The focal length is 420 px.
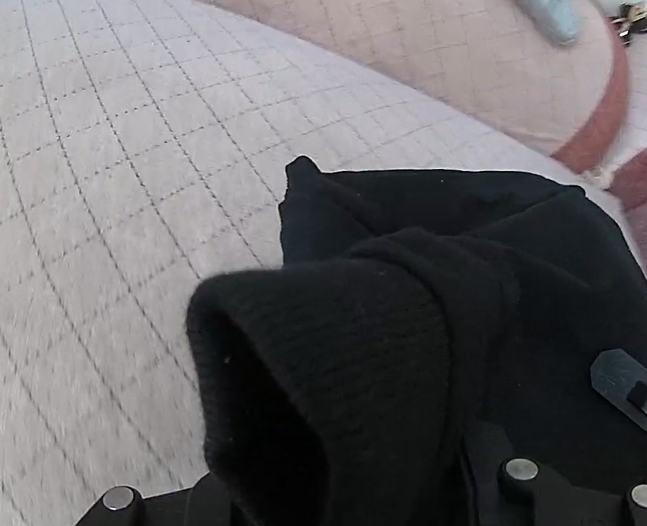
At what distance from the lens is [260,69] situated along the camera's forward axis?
0.31 meters

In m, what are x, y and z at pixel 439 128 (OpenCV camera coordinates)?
(0.112, -0.134, 0.391)

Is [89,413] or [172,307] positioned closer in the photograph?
[89,413]

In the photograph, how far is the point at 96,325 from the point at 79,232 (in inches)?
1.95

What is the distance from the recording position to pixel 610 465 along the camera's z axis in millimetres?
113

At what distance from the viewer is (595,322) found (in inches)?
5.59

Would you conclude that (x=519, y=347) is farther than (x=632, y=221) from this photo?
No

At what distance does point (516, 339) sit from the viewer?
0.12m

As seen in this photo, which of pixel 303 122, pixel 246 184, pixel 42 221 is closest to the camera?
pixel 42 221

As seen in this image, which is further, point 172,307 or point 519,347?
point 172,307

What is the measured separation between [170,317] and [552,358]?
0.537 feet

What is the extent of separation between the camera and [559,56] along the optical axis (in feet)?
1.32

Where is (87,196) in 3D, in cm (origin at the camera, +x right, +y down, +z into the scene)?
(-12.7, -3.5, 19.7)

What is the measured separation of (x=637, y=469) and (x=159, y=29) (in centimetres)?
41.3

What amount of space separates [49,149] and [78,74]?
0.07 metres

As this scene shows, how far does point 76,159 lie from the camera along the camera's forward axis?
0.665ft

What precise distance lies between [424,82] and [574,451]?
1.395ft

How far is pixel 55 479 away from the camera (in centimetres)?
12.9

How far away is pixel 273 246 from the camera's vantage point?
0.770ft

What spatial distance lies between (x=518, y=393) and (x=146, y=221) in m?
0.19

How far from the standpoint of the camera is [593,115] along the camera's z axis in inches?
18.20

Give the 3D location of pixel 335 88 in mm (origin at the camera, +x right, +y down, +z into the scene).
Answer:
(7, -151, 344)

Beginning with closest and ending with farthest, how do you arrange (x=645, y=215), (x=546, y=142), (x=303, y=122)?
(x=303, y=122) → (x=546, y=142) → (x=645, y=215)
